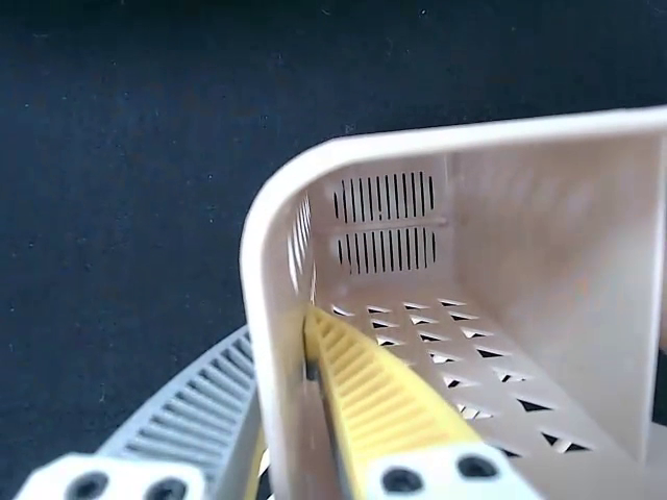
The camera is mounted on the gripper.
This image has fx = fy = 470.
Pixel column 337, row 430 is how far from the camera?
roughly 89 mm

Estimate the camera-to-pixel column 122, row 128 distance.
roughly 282 mm

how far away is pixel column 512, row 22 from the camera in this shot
roughly 280 mm

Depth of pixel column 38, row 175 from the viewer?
roughly 283 mm

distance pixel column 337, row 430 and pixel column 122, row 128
roughly 250 mm

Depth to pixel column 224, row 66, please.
roughly 279 mm

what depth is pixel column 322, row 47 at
roughly 280 mm

